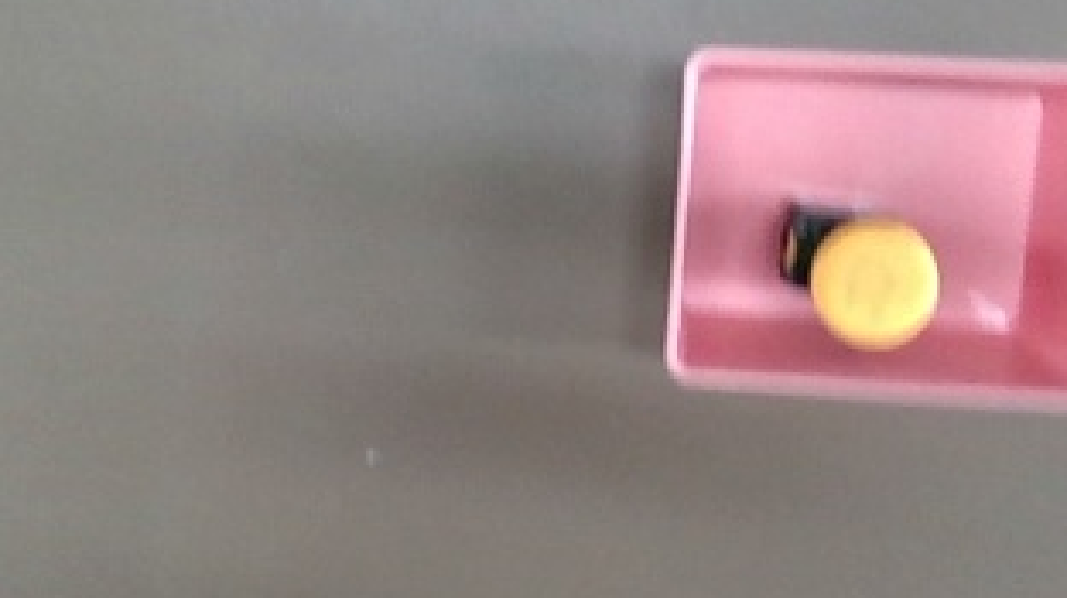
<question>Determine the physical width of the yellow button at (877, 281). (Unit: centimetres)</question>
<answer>3.9</answer>
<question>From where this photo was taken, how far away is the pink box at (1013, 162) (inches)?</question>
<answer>19.1</answer>
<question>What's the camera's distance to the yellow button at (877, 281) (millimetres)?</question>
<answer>416</answer>
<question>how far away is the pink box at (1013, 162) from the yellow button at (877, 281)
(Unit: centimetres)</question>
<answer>10.9</answer>
